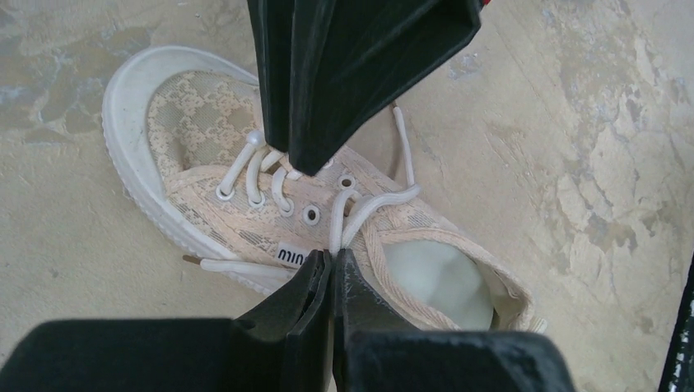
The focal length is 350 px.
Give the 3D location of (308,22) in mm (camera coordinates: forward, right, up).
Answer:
(94, -10, 46)

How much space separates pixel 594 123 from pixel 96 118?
1.215ft

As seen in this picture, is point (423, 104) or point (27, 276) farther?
point (423, 104)

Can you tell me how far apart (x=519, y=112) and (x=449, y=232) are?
16.8 cm

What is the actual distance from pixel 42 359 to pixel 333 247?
0.377 feet

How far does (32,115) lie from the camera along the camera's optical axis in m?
0.204

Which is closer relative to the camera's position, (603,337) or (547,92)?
(603,337)

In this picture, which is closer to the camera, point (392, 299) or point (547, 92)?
point (392, 299)

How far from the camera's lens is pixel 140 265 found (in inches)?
7.75

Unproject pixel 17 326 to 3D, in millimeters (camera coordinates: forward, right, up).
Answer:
(178, -165, -66)

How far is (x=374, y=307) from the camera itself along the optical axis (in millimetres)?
84

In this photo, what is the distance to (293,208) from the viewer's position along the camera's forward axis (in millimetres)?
164

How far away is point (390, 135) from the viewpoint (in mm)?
251

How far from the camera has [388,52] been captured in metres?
0.119

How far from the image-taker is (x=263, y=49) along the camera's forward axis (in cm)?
11.5

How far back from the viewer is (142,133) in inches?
6.52

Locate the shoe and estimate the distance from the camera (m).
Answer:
(196,113), 0.183 m

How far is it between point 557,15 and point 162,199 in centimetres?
35.9

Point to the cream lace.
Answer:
(361, 211)
